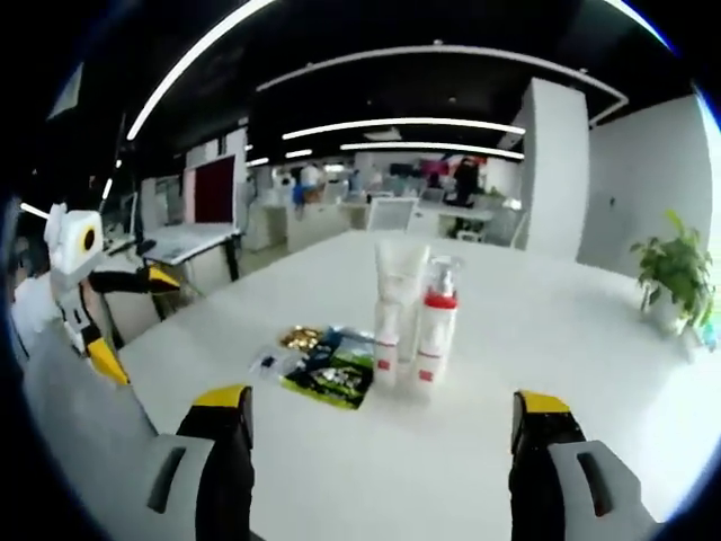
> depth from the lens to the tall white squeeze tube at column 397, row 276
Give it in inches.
10.3 inches
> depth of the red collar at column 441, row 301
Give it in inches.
9.8 inches
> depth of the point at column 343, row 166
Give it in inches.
163.6 inches
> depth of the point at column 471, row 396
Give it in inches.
10.6 inches
